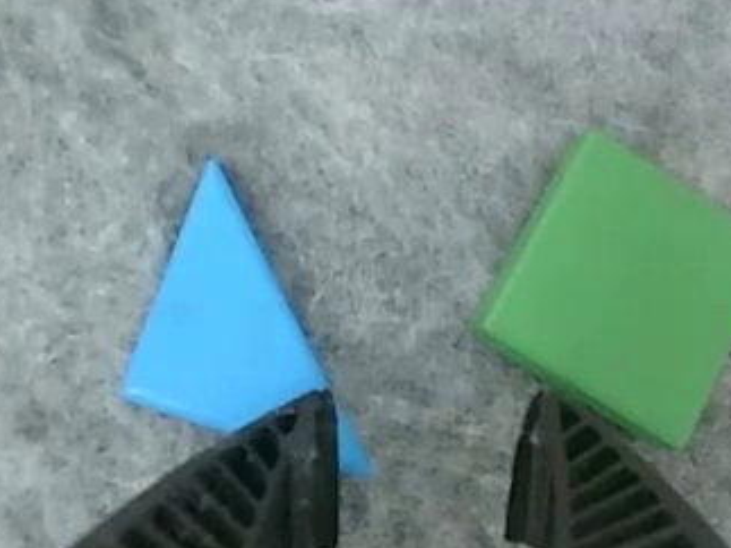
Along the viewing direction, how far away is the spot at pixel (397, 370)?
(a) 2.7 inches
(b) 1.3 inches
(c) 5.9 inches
c
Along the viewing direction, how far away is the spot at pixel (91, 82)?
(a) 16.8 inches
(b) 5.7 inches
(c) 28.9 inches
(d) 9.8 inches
b
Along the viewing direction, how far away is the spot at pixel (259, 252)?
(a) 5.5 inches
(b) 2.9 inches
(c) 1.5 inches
a
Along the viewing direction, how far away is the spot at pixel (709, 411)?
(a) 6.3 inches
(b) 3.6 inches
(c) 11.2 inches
a
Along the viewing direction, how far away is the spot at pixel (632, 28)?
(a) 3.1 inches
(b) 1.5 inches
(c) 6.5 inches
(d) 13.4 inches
c
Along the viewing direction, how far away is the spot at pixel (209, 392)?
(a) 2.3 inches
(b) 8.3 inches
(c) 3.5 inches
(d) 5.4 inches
d
